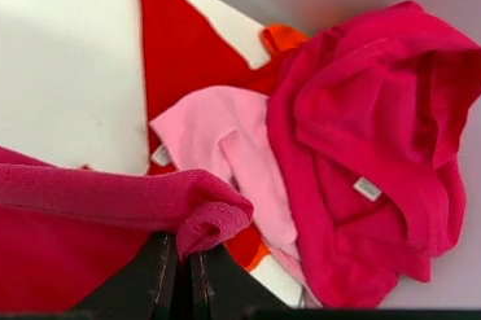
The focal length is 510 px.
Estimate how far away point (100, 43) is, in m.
0.45
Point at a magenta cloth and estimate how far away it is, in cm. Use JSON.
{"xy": [371, 102], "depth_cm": 41.7}
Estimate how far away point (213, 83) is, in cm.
49.8
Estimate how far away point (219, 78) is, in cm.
50.2
